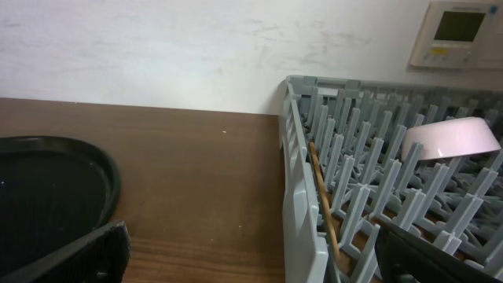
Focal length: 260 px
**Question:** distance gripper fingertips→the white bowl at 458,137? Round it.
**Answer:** 36 centimetres

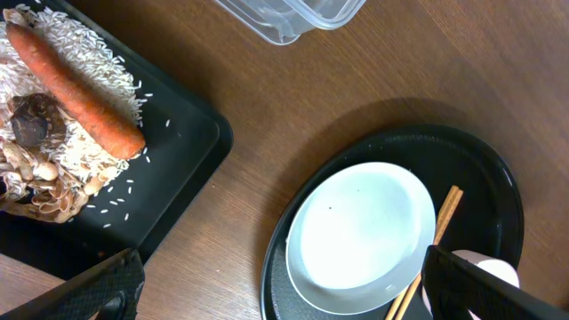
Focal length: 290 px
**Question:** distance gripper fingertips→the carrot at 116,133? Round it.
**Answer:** 20 centimetres

